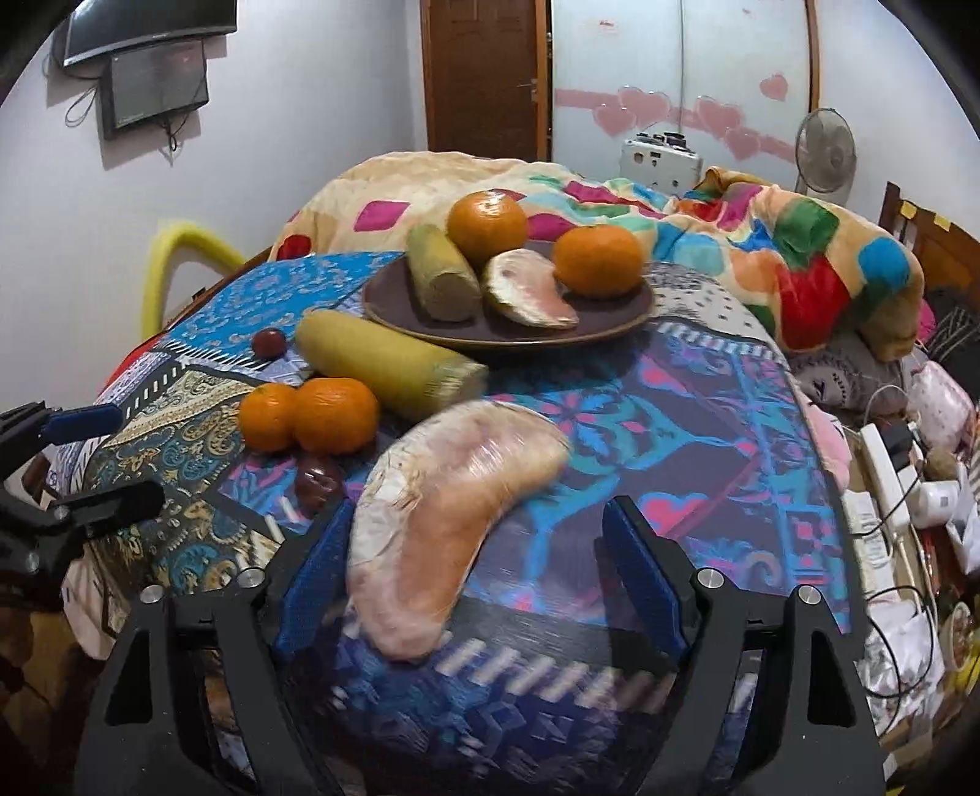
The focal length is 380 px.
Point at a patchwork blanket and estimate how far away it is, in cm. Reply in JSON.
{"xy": [726, 219], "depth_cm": 64.4}
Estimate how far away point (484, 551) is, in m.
0.119
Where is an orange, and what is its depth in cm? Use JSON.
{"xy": [338, 413], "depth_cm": 13.6}
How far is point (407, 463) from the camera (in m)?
0.115
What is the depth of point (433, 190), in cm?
64.0
